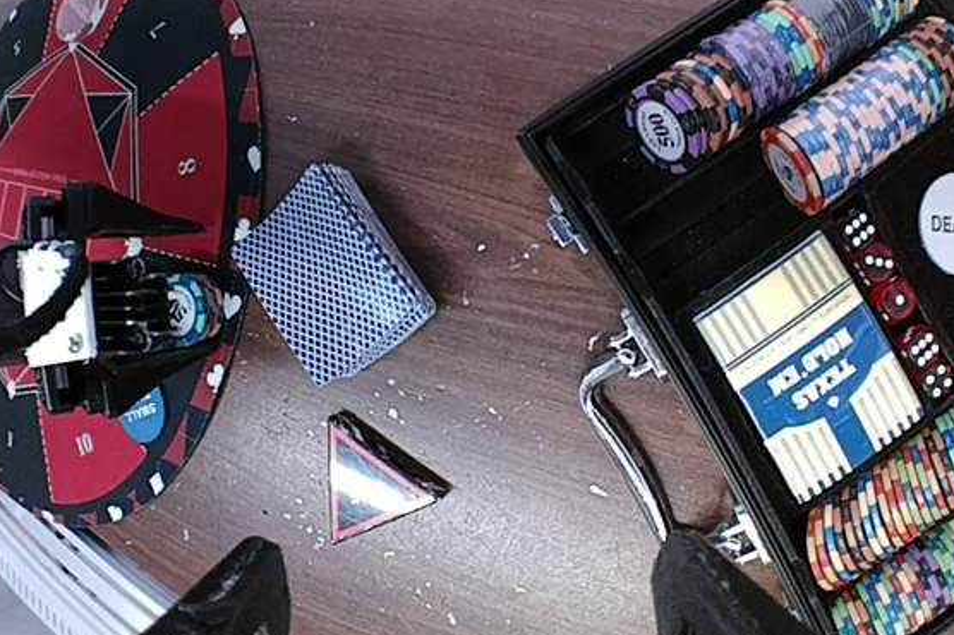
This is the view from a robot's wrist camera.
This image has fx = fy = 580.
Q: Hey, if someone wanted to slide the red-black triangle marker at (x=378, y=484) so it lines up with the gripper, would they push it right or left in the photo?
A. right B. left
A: A. right
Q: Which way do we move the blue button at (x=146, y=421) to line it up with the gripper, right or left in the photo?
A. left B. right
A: B. right
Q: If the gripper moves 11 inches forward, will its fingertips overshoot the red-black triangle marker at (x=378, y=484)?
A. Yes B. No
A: A. Yes
